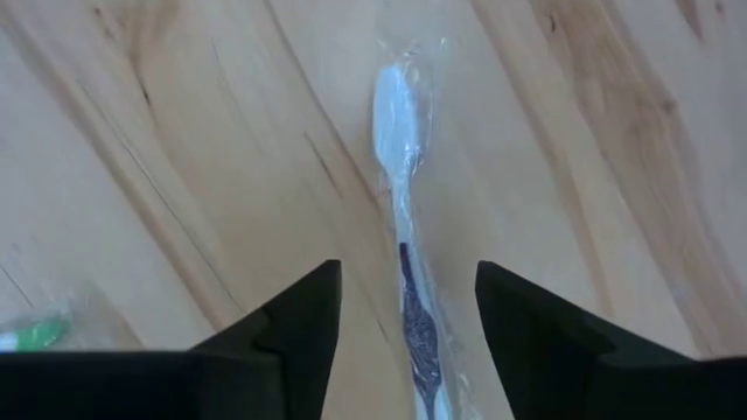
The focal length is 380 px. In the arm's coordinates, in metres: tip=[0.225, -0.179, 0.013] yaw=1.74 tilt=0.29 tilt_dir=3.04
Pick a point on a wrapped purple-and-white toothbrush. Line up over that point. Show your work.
Wrapped purple-and-white toothbrush: at (406, 233)
Going straight down, the gripper lands at: (398, 257)
Offset right in the image ≈ 0.003 m
Offset up in the image ≈ 0.009 m
Image right, in the arm's axes = (cos(yaw), sin(yaw)) = (cos(1.74), sin(1.74)) = (-0.168, 0.986)
Image up, in the arm's axes = (-sin(yaw), cos(yaw)) = (-0.986, -0.168)
Move = offset right · image right + offset up · image up = 0.003 · (-0.168, 0.986) + 0.009 · (-0.986, -0.168) = (-0.009, 0.001) m
Goal = tip + move = (0.225, -0.179) + (-0.009, 0.001) = (0.216, -0.178) m
Length of the move = √((-0.009)² + 0.001²) = 0.009 m
Lined up before moving (within 0.02 m)? 0.009 < 0.02, so yes
